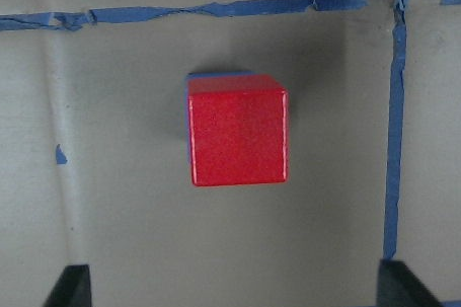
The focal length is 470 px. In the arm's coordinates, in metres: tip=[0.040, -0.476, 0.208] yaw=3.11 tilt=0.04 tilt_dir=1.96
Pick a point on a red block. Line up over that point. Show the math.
Red block: pixel (237, 133)
Where the gripper would land: (215, 180)
Error right in the picture ≈ 0.012 m
Error up in the picture ≈ 0.026 m
Picture right, in the arm's axes = (cos(yaw), sin(yaw)) = (cos(3.11), sin(3.11)) = (-1.000, 0.032)
Picture up, in the arm's axes = (-sin(yaw), cos(yaw)) = (-0.032, -1.000)
Move = error right · picture right + error up · picture up = 0.012 · (-1.000, 0.032) + 0.026 · (-0.032, -1.000) = (-0.013, -0.026) m
Goal = tip + move = (0.040, -0.476) + (-0.013, -0.026) = (0.027, -0.502) m
Length of the move = √((-0.013)² + (-0.026)²) = 0.029 m
Already lined up (within 0.02 m)? 0.029 ≥ 0.02, so no
